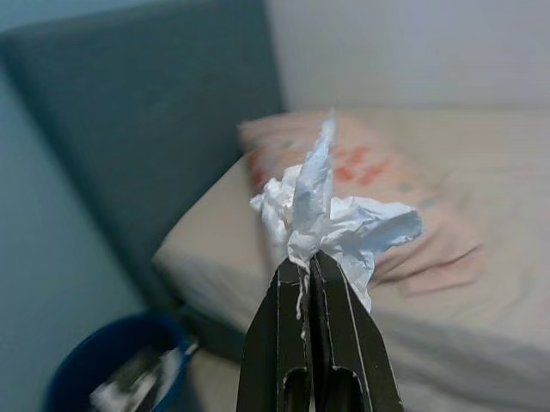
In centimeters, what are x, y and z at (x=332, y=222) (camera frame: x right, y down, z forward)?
(1.8, 0.6, 11.7)

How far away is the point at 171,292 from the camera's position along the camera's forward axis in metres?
0.96

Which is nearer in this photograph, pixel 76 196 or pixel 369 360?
pixel 369 360

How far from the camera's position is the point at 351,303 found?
8.0cm

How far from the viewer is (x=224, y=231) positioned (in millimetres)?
875

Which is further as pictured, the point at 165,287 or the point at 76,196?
the point at 165,287

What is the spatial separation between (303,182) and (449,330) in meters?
0.56

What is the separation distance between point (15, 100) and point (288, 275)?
0.79 meters

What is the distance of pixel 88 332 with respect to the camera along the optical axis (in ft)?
2.82

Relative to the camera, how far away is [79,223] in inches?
31.81

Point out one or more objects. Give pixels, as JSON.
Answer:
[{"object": "crumpled white tissue", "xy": [331, 215]}]

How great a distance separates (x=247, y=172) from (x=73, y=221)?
483mm

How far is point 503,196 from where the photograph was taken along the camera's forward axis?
31.25 inches

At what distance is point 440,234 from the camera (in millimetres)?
619

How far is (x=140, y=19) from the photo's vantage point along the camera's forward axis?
0.79 meters

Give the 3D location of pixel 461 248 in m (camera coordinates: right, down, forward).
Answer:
(0.322, 0.077, 0.624)

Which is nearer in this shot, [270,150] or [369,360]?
[369,360]

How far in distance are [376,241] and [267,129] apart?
866 mm
